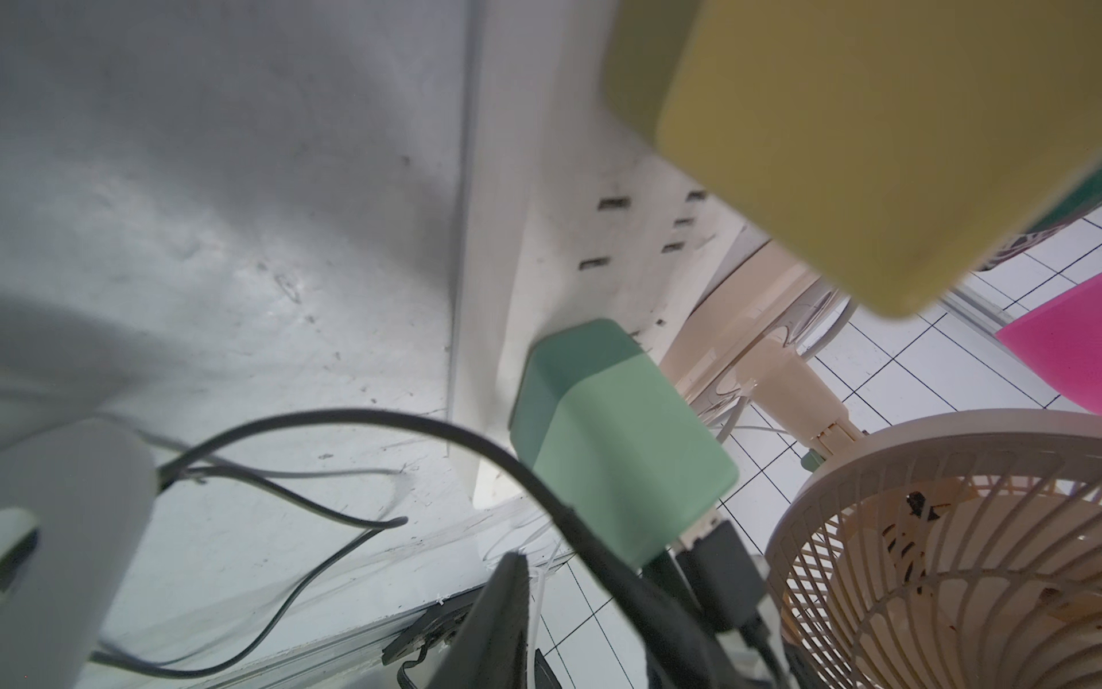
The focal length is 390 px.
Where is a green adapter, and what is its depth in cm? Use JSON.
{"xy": [606, 432], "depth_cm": 9.4}
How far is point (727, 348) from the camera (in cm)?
19.9
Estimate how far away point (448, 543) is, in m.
0.260
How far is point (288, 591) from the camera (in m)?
0.168
